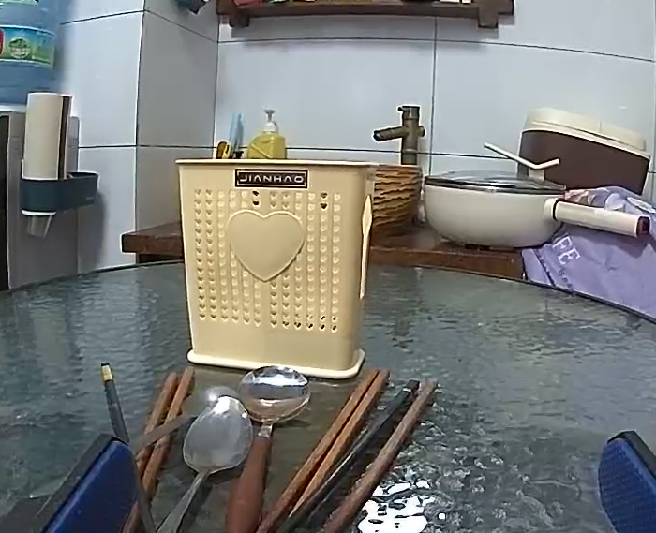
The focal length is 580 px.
Prompt: camera to the utensils at x=262, y=471 distance pls
I need it in millimeters. A rough figure will do. Leave out the unit.
Response: 273

Prompt: Check whether the distance from the camera to the lidded pan at x=492, y=218 is below 2000 mm. (yes/no)
Response: yes

Prompt: does the camera sit more than 1000 mm from point x=550, y=360
(yes/no)
Response: no

Prompt: What's the z-distance of point x=300, y=75 from the camera? I need it in millimeters. A rough figure will do. Leave out the unit.
Response: 1479

Prompt: camera to point x=541, y=210 distance pls
I need it in millimeters. A rough figure will do. Leave out the unit.
Response: 984

Prompt: does point x=239, y=314 exceed 890 mm in distance from the camera
(yes/no)
Response: no

